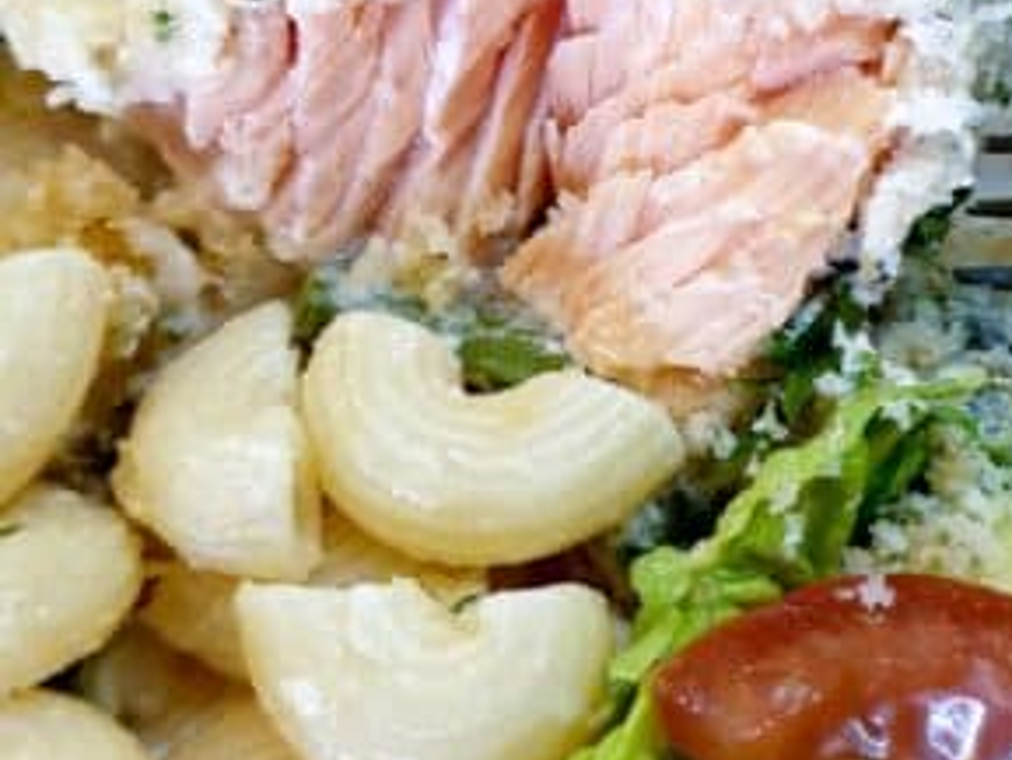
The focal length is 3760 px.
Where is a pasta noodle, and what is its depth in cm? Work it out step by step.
Pixel: (474, 446)
Endpoints: (306, 408), (660, 485)
Size in the image = √((660 − 306)² + (485 − 408)²) = 362 px
Real size ≈ 3.1 cm
Depth = focal length × real size / size in the image = 3760 × 3.1 / 362 = 32.2 cm
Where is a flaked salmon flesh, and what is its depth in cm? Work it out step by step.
Pixel: (558, 134)
Endpoints: (145, 106), (866, 176)
Size in the image = √((866 − 145)² + (176 − 106)²) = 724 px
Real size ≈ 6.6 cm
Depth = focal length × real size / size in the image = 3760 × 6.6 / 724 = 34.3 cm
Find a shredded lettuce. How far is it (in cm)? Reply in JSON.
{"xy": [681, 607], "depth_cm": 31.5}
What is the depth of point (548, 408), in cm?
32.6
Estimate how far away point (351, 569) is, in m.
0.33
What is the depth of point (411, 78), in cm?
34.3
